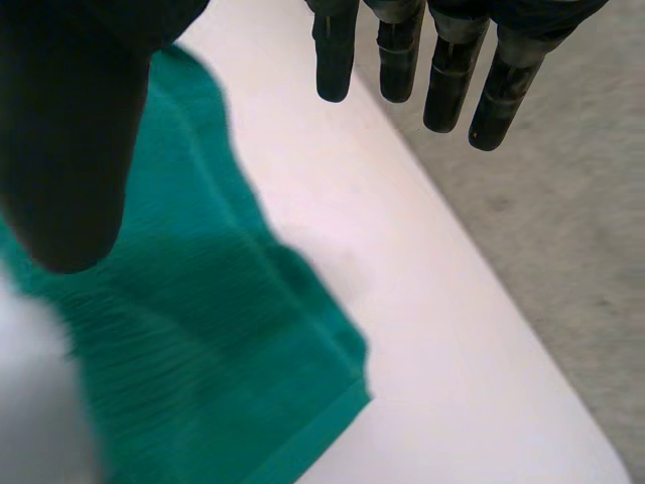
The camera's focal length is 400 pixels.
[request] What's the length of the vector from the grey floor near <564, 202> to the surface at <632, 361>?
A) 24.3 centimeters
B) 15.6 centimeters
[reply] A
[request] Distance of the grey floor near <564, 202> from camera < 24 centimeters?
A) Yes
B) No
[reply] B
[request] How much distance separates the camera from the surface at <518, 229>?
A) 97.7 centimeters
B) 25.0 centimeters
C) 62.0 centimeters
D) 39.4 centimeters
[reply] C
[request] At what distance from the camera does the surface at <476, 416> appear?
A) 140.0 centimeters
B) 77.2 centimeters
C) 23.4 centimeters
D) 42.5 centimeters
[reply] D
[request] What's the as-the-crow-flies distance from the surface at <632, 128> to the surface at <518, 229>?
A) 4.0 centimeters
B) 8.8 centimeters
C) 19.3 centimeters
[reply] C
